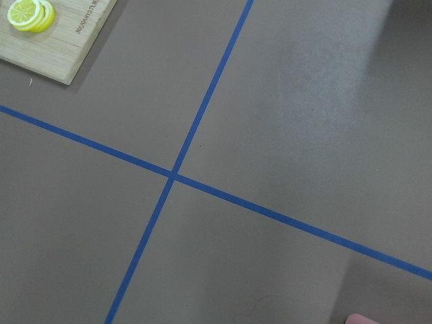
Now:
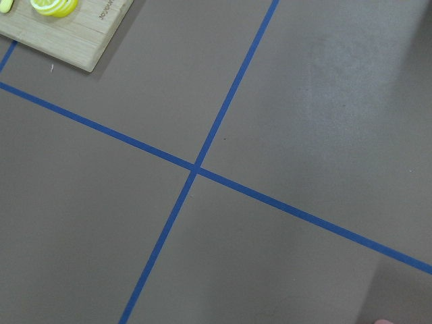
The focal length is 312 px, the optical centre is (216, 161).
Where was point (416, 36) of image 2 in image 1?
[378, 42]
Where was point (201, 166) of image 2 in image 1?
[178, 173]
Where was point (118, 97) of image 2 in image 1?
[96, 108]
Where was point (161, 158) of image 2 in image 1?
[139, 166]
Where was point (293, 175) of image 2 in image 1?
[267, 178]
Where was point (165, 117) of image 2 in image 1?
[142, 127]
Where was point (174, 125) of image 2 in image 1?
[151, 134]
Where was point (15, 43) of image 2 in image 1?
out of view
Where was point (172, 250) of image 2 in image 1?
[152, 256]
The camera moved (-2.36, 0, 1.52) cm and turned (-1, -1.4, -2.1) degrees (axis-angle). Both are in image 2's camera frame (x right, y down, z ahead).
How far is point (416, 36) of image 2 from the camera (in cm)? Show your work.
Same point in image 1: (378, 42)
Lens distortion: small
With the camera's turn undone = (378, 42) rotated by (1, 1.4, 2.1) degrees = (393, 40)
Disparity in x = 393 - 416 = -23 px
Pixels from centre = 393 - 216 = 177 px
Depth = (focal length * move right - pixels from centre * move ahead) / disparity = (312 * (-2.36) - 177 * 1.52) / (-23) = (-736.32 - 269.04) / (-23) = -1005.36 / (-23) = 43.7 cm
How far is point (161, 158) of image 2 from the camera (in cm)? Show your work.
Same point in image 1: (139, 166)
Lens distortion: small
With the camera's turn undone = (139, 166) rotated by (1, 1.4, 2.1) degrees = (147, 158)
Disparity in x = 147 - 161 = -14 px
Pixels from centre = 147 - 216 = -69 px
Depth = (focal length * move right - pixels from centre * move ahead) / disparity = (312 * (-2.36) - (-69) * 1.52) / (-14) = (-736.32 - (-104.88)) / (-14) = -631.44 / (-14) = 45.1 cm
